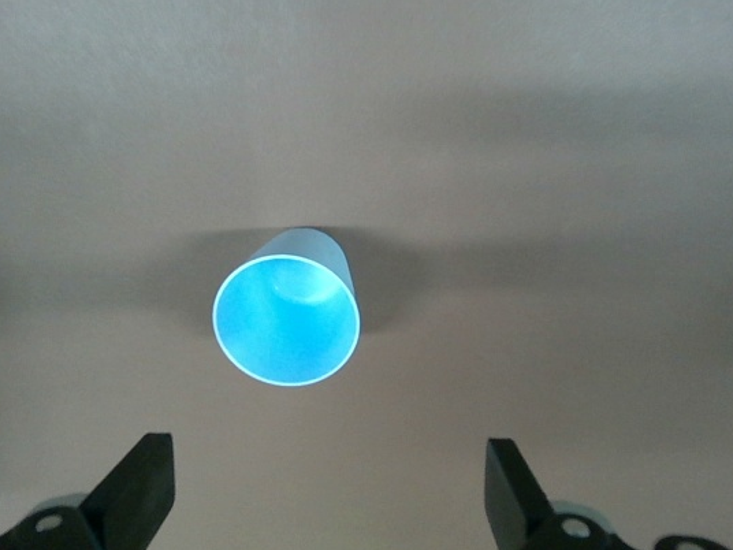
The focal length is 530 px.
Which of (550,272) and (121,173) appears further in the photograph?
(550,272)

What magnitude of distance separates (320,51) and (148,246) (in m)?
0.167

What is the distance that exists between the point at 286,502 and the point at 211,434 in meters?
0.087

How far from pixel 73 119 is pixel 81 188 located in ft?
0.138

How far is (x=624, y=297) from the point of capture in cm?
37.1

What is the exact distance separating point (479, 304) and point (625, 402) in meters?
0.146

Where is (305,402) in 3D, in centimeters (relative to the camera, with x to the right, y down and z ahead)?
(-4.5, 9.5, 39.6)

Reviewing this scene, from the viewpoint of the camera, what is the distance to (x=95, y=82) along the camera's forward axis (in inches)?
12.12

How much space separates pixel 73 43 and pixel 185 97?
0.068 m

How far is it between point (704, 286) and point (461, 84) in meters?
0.224

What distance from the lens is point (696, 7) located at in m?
0.301

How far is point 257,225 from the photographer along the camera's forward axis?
344mm

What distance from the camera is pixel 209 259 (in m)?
0.352

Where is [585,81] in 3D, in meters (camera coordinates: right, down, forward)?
(0.132, -0.116, 0.315)

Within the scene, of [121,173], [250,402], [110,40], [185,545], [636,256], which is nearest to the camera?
[110,40]

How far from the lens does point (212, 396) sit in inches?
15.44

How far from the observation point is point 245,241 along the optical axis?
1.141 feet

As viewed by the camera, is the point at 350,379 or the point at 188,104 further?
the point at 350,379

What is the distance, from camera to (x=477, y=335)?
0.379 meters

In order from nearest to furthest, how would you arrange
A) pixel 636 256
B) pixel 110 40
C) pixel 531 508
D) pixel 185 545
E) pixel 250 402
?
pixel 531 508
pixel 110 40
pixel 636 256
pixel 250 402
pixel 185 545

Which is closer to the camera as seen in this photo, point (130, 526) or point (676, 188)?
point (130, 526)

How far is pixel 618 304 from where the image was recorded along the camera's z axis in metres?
0.372

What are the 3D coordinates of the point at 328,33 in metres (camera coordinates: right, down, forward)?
(-0.022, -0.139, 0.302)
